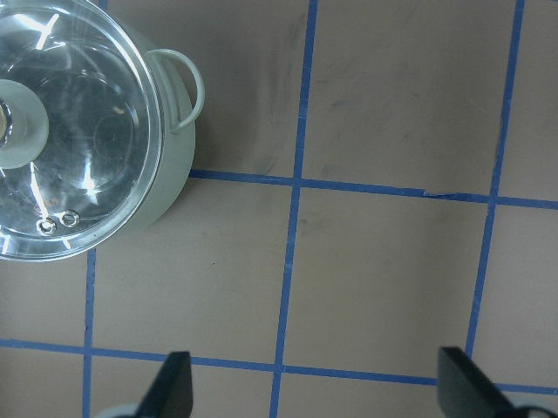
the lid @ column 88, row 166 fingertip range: 33.7 cm.
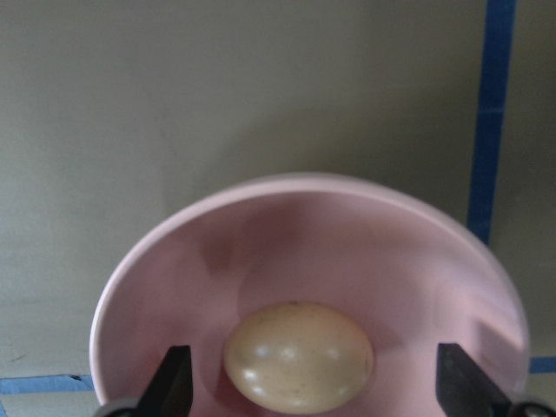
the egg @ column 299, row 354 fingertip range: 1.3 cm.
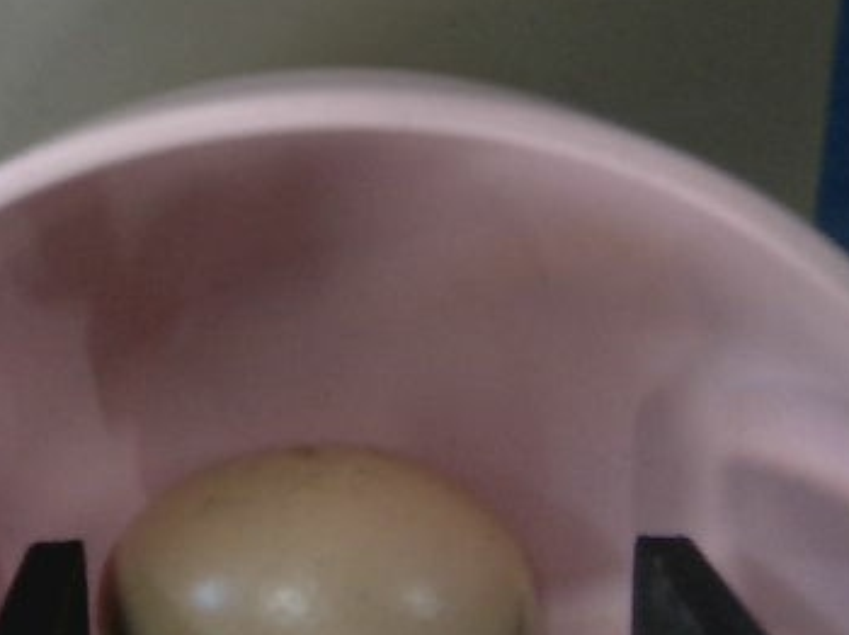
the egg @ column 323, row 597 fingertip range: 2.3 cm.
